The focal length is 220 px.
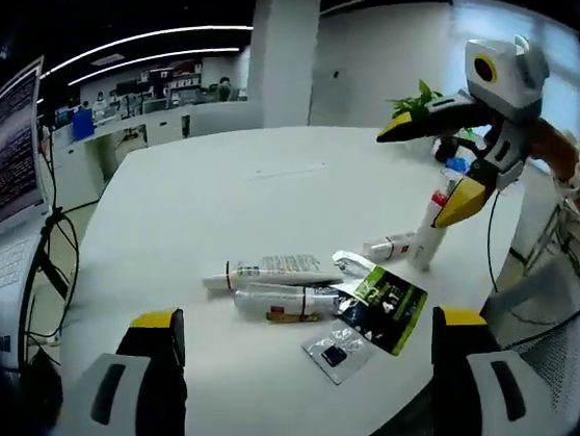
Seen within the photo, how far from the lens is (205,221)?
39.9 centimetres

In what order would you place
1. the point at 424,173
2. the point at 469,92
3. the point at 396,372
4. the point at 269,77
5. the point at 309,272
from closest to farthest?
the point at 469,92, the point at 396,372, the point at 309,272, the point at 424,173, the point at 269,77

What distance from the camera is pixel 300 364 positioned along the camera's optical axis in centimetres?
19.5

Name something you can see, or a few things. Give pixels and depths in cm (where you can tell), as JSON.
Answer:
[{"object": "potted plant", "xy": [420, 102]}, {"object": "screen", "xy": [9, 149]}, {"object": "clear bottle", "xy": [290, 299]}, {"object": "upright white bottle", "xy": [428, 234], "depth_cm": 27.7}, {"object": "green-black sachet", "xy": [389, 295], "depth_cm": 26.6}, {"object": "small bottle", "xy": [389, 246], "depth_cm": 32.1}]

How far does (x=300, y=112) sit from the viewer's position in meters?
2.812

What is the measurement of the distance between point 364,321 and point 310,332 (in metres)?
0.068

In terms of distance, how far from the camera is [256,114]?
115.7cm

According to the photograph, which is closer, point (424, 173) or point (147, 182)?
point (147, 182)

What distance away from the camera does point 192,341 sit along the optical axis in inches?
8.10

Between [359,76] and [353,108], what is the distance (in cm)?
47.6

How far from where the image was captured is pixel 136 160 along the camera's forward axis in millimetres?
709

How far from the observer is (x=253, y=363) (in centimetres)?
19.4

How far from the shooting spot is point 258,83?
2.417 m

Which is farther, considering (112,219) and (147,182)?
(147,182)

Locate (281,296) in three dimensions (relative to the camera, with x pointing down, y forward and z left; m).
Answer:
(0.088, 0.237, 0.010)

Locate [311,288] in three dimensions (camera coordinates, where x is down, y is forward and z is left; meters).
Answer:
(0.084, 0.252, -0.025)

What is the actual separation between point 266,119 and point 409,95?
176.7 cm

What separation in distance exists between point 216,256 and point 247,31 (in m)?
5.668
